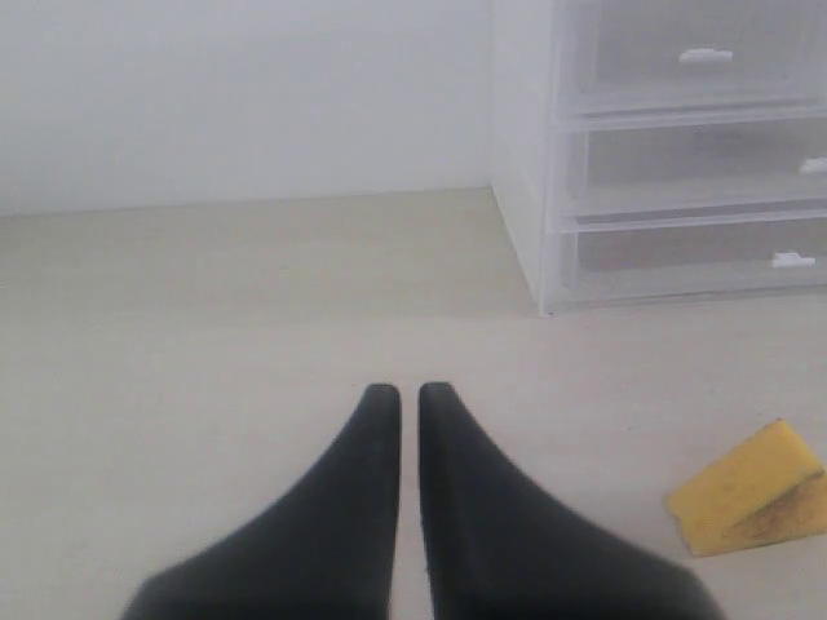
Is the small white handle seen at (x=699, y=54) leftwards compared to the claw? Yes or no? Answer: no
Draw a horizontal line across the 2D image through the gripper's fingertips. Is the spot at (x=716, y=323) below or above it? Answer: above
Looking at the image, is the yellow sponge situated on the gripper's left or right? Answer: right
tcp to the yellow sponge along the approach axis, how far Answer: 14.1 centimeters
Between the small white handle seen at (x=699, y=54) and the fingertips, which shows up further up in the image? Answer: the small white handle seen at (x=699, y=54)
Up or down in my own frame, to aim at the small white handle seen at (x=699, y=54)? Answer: up
